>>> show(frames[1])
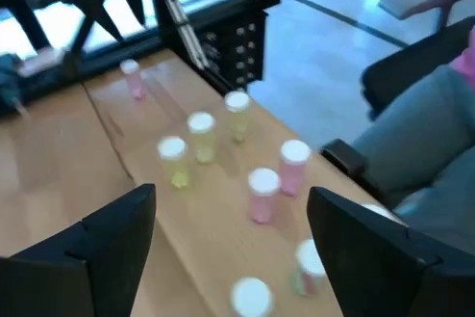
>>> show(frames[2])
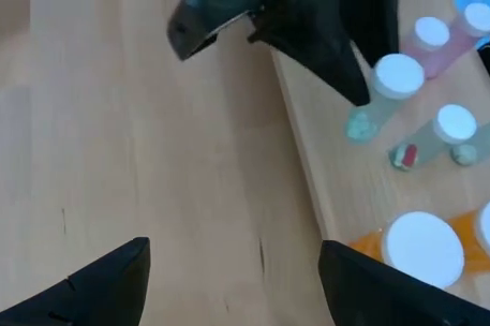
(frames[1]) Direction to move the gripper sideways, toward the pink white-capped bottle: left.
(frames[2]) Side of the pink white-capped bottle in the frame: right.
